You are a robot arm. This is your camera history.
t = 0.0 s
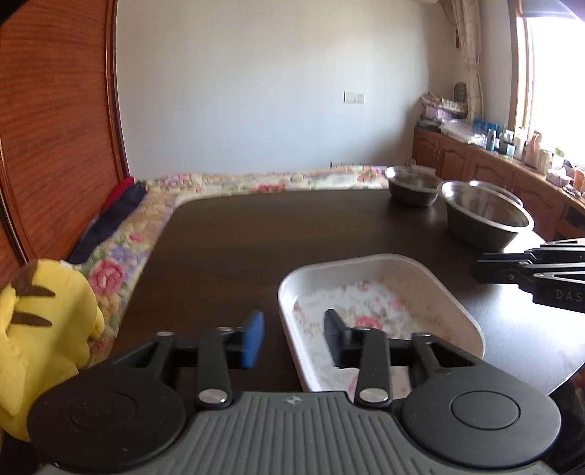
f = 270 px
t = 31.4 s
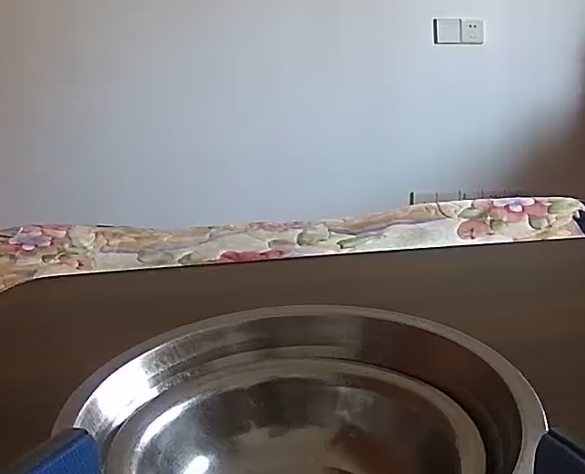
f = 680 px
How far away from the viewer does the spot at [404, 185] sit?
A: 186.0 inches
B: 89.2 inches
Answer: B: 89.2 inches
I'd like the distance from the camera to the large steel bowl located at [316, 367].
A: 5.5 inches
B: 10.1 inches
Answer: B: 10.1 inches
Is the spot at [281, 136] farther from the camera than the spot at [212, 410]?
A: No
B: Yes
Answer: B: Yes
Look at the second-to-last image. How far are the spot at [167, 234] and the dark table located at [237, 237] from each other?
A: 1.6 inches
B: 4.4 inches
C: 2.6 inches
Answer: B: 4.4 inches
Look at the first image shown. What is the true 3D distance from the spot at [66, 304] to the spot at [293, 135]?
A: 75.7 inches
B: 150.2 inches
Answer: A: 75.7 inches
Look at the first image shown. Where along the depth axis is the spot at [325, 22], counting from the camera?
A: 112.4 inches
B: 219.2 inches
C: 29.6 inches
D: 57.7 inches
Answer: D: 57.7 inches
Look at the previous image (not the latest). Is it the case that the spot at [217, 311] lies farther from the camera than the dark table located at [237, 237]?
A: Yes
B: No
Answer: B: No
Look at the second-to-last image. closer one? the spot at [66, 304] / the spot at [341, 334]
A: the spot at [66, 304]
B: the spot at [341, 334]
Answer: B: the spot at [341, 334]
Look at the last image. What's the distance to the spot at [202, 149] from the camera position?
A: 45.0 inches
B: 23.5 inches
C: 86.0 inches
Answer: C: 86.0 inches
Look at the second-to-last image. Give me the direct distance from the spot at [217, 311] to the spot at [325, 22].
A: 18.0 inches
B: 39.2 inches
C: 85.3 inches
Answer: C: 85.3 inches
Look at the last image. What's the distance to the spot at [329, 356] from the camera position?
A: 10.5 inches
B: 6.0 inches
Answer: A: 10.5 inches
